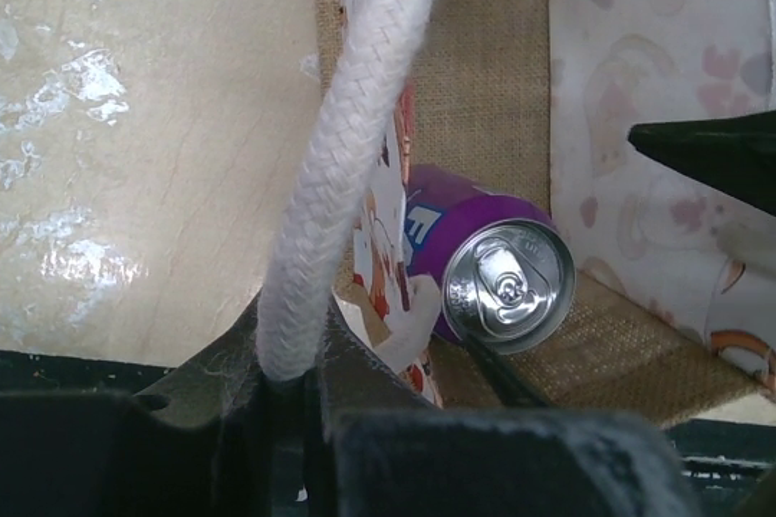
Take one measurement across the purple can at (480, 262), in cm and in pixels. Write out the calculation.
Real size ≈ 5.8 cm
Edge pixels: (451, 341), (506, 194)
Size in the image = sqrt((506 - 451)^2 + (341 - 194)^2) = 157 px
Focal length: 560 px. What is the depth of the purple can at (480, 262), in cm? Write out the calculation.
Depth = focal length * real size / size in the image = 560 * 5.8 / 157 = 20.7 cm
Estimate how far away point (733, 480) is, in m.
0.394
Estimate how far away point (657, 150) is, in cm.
19.3
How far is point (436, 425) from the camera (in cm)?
3.2
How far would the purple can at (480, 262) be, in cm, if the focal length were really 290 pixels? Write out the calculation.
Depth = focal length * real size / size in the image = 290 * 5.8 / 157 = 10.7 cm
